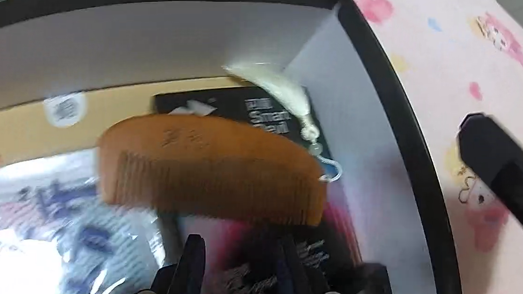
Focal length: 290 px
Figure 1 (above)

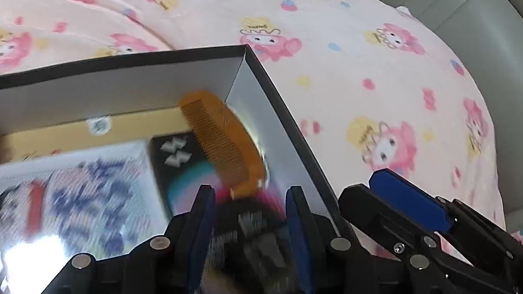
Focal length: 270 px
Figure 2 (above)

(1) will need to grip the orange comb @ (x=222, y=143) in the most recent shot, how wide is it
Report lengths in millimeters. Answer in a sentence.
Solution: The breadth of the orange comb @ (x=222, y=143) in the most recent shot is about 49 mm.
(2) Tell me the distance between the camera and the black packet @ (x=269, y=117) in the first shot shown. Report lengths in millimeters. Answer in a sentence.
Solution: The black packet @ (x=269, y=117) in the first shot shown appears at a camera distance of 163 mm.
